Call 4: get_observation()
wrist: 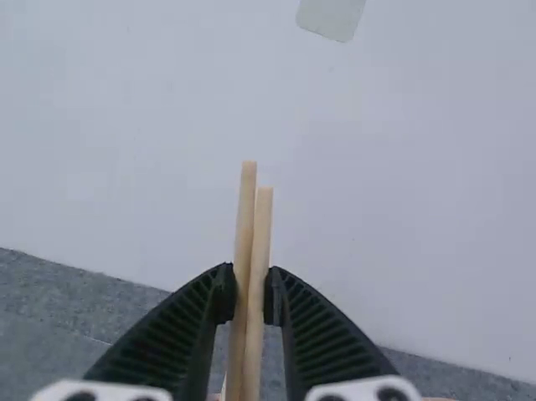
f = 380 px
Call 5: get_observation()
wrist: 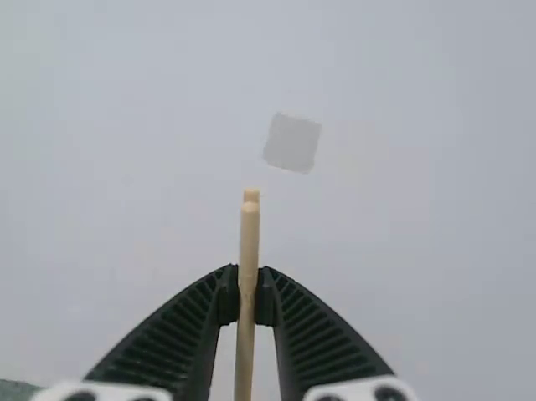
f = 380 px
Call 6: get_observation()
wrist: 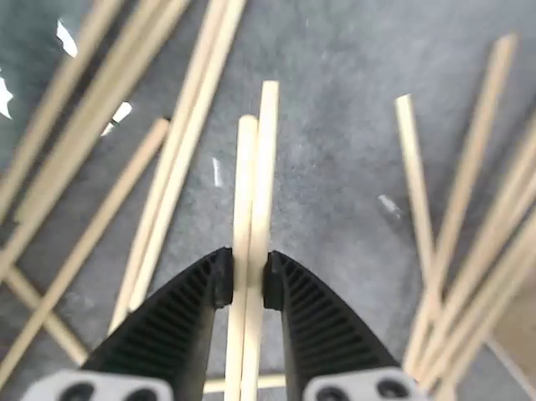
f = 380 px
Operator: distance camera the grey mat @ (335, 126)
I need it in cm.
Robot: About 15.0 cm
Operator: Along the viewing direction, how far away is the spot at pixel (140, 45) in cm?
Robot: About 13.4 cm
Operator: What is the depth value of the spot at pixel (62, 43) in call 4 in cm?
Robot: About 37.7 cm
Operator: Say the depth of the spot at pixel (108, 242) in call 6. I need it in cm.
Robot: About 16.9 cm
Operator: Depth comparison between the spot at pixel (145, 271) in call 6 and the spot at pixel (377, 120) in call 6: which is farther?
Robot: The spot at pixel (145, 271) in call 6
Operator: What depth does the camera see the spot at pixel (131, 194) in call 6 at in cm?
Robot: About 16.1 cm
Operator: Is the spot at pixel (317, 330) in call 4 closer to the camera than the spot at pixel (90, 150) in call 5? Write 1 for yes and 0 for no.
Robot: 1
